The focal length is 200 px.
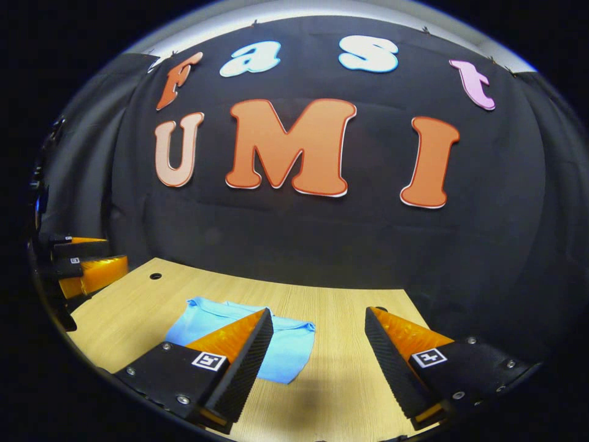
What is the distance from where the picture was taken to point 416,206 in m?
0.48

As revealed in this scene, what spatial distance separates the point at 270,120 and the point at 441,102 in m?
0.54

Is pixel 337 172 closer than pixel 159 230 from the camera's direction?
Yes

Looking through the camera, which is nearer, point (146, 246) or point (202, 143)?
point (202, 143)

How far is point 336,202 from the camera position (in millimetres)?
524

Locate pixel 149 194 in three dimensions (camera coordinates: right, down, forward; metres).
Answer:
(-0.595, -0.123, 0.632)

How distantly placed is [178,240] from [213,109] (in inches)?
21.52

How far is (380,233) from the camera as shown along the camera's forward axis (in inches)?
20.87

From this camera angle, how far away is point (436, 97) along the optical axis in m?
0.37

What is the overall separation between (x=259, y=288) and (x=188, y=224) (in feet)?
1.18

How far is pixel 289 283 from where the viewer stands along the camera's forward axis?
2.124 feet

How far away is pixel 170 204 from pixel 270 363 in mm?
657

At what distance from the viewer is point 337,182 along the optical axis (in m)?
0.51

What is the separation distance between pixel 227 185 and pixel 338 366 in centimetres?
61.1

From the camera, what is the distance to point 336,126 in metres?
0.46

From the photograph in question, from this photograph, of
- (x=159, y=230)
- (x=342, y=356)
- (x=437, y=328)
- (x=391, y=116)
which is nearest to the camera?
(x=342, y=356)

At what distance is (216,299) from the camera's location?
1.730ft

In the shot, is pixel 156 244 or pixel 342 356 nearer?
pixel 342 356

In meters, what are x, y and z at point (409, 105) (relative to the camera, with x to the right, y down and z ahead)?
(0.321, -0.387, 0.403)

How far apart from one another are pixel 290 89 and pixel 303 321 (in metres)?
0.73

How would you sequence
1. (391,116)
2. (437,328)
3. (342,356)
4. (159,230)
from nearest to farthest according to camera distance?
(342,356) < (391,116) < (437,328) < (159,230)

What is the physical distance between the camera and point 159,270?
63.3 centimetres

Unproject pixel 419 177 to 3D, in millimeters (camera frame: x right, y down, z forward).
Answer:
(346, -144, 458)
